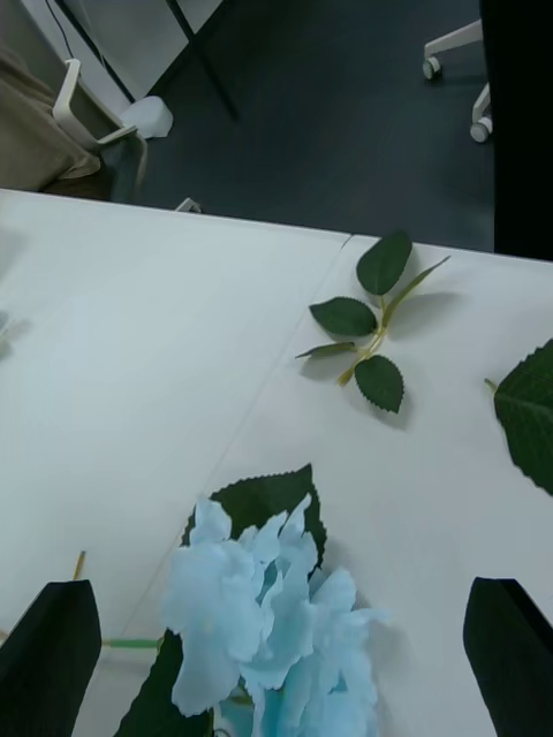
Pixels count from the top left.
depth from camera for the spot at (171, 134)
2.13 meters
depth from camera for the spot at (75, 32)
2.05 meters
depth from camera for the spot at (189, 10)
2.36 meters
